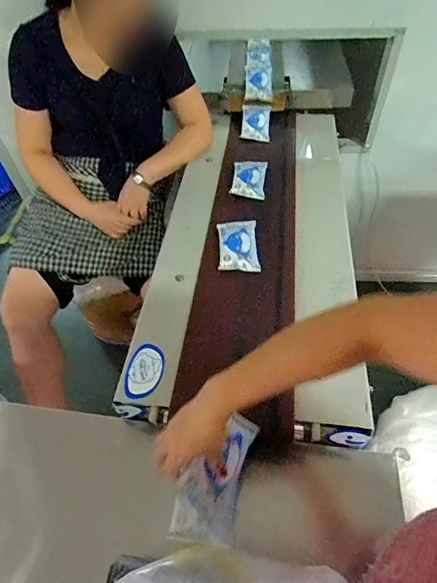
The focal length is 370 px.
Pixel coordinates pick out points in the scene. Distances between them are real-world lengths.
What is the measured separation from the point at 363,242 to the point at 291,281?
99.6 cm

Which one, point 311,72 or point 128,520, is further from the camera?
point 311,72

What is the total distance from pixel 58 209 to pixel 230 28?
752 mm

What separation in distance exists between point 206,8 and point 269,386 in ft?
3.917

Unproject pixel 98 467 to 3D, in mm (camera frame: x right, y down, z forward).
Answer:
(-232, 340, 718)

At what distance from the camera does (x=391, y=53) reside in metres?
0.876

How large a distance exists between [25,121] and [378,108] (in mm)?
976

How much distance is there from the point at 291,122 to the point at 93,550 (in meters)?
1.084

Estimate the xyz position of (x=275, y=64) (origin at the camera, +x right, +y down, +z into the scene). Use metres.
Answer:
(0.171, -0.686, 1.122)

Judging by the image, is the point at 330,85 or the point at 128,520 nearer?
the point at 128,520

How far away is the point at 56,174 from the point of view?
99.1 cm

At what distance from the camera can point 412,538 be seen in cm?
42.4

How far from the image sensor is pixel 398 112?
109.0 cm

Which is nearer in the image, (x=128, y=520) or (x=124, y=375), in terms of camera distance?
(x=124, y=375)

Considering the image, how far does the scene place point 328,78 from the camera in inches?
43.64

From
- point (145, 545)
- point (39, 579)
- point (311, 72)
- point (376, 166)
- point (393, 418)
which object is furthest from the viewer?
point (376, 166)

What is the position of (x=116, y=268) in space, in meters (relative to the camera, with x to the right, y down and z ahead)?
(-0.274, -0.062, 0.994)

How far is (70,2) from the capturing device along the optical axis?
0.809 meters

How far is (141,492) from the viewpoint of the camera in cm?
72.5

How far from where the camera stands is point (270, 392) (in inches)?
17.18

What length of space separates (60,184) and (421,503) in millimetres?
1113

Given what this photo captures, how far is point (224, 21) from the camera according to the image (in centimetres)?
112.3

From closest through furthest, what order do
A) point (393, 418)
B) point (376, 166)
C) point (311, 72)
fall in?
point (393, 418)
point (311, 72)
point (376, 166)
